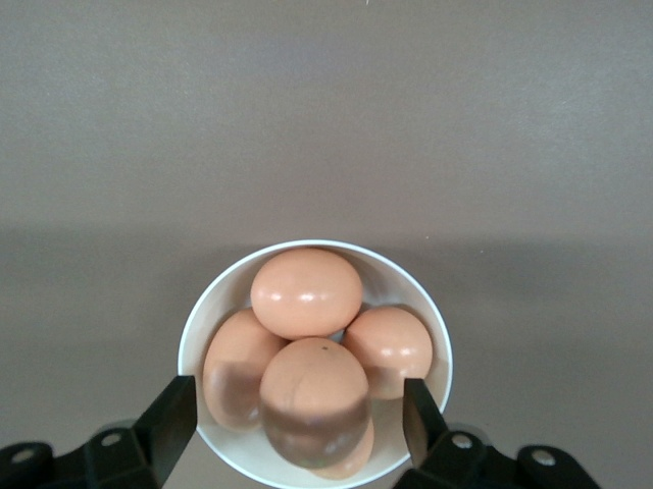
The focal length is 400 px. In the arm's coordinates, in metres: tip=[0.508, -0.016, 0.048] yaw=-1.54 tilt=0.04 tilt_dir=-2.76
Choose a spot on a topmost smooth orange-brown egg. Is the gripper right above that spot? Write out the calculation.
Topmost smooth orange-brown egg: at (313, 399)
Spot straight below the gripper: (302, 389)
Error right in the picture ≈ 0.005 m
Error up in the picture ≈ 0.007 m, after correcting for the viewing angle (in raw pixels, the point is below the landing spot)
Picture right, in the arm's axes = (cos(yaw), sin(yaw)) = (cos(-1.54), sin(-1.54)) = (0.031, -1.000)
Picture up, in the arm's axes = (-sin(yaw), cos(yaw)) = (1.000, 0.031)
Move = error right * picture right + error up * picture up = 0.005 * (0.031, -1.000) + 0.007 * (1.000, 0.031) = (0.007, -0.005) m
Goal = tip + move = (0.508, -0.016) + (0.007, -0.005) = (0.515, -0.021) m
Distance to move = sqrt(0.007^2 + (-0.005)^2) = 0.009 m
Lined up (within 0.02 m)? 0.009 < 0.02, so yes
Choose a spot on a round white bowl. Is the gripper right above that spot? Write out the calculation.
Round white bowl: at (228, 295)
Spot straight below the gripper: (302, 389)
Error right in the picture ≈ -0.035 m
Error up in the picture ≈ 0.034 m
Picture right, in the arm's axes = (cos(yaw), sin(yaw)) = (cos(-1.54), sin(-1.54)) = (0.031, -1.000)
Picture up, in the arm's axes = (-sin(yaw), cos(yaw)) = (1.000, 0.031)
Move = error right * picture right + error up * picture up = -0.035 * (0.031, -1.000) + 0.034 * (1.000, 0.031) = (0.033, 0.036) m
Goal = tip + move = (0.508, -0.016) + (0.033, 0.036) = (0.541, 0.020) m
Distance to move = sqrt(0.033^2 + 0.036^2) = 0.049 m
Lined up (within 0.02 m)? 0.049 >= 0.02, so no
